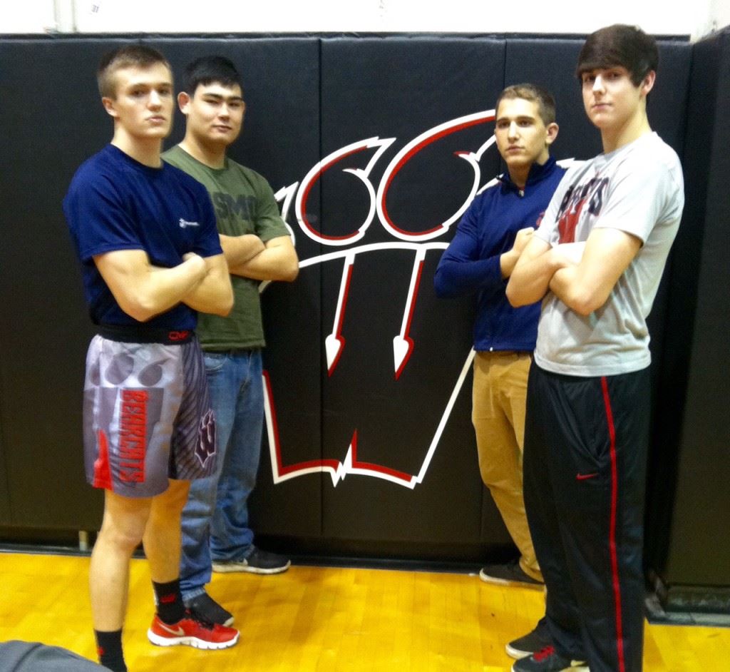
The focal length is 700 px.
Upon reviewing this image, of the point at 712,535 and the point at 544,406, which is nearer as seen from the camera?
the point at 544,406

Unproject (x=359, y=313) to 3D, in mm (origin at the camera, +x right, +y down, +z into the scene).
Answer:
(-19, -81, 2518)

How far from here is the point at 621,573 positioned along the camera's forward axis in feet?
5.50

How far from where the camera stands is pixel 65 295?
2.55 metres

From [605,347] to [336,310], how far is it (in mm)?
1114

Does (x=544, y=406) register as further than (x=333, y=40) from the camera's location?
No

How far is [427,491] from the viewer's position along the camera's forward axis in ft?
8.55

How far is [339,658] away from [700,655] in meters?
1.12

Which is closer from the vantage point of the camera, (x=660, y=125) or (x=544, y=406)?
(x=544, y=406)

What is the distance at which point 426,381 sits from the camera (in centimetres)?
254

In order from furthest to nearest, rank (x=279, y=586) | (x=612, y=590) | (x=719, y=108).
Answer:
(x=279, y=586), (x=719, y=108), (x=612, y=590)

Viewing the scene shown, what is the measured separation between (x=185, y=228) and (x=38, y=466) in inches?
54.8

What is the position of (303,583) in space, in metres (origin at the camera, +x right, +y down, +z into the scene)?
(-0.23, 0.91, 2.55)

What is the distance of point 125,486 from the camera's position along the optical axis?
178 cm

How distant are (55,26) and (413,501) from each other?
7.27 ft

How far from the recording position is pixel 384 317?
2.51m

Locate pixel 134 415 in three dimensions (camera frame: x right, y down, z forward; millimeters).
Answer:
(-583, 201, 1758)

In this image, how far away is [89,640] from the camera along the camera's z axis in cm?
220

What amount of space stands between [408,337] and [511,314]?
0.41m

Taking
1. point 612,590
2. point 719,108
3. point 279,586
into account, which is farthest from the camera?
point 279,586

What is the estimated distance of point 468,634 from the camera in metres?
2.26

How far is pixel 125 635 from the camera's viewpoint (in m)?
2.23

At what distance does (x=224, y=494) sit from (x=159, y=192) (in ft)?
3.93
